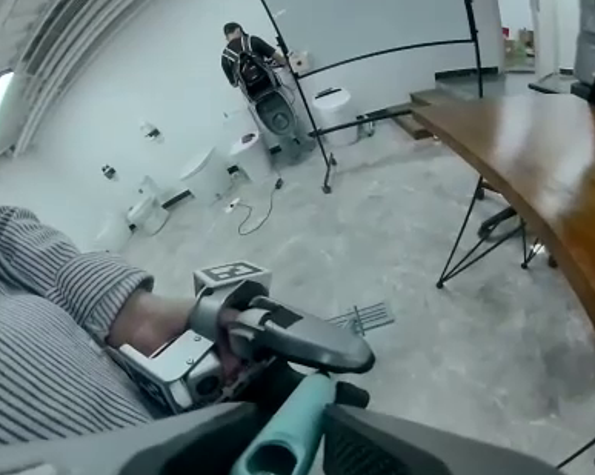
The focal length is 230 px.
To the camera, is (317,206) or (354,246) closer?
(354,246)

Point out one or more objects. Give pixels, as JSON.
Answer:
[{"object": "person", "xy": [249, 54]}]

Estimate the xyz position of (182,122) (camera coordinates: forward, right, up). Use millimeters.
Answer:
(2893, -1508, 1606)

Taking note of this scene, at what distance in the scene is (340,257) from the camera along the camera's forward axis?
1.321 metres

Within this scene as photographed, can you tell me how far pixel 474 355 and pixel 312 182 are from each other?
1802mm

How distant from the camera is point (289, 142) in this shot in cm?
271.9

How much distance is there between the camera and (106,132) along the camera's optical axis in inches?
112.83

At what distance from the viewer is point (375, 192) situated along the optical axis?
165.8cm

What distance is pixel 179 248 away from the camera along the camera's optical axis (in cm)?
234.8

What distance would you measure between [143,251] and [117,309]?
10.891 ft

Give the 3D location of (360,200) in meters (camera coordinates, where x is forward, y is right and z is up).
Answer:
(1.650, 0.444, 0.268)

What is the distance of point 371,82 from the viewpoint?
8.530 ft

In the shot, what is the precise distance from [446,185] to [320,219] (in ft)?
2.933

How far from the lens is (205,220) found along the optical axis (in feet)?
8.324

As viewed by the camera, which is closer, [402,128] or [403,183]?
[403,183]

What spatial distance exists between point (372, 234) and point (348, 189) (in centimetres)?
57.9

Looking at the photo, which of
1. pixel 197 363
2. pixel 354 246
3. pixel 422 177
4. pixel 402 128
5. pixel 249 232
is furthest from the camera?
pixel 402 128

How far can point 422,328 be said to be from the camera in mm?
843
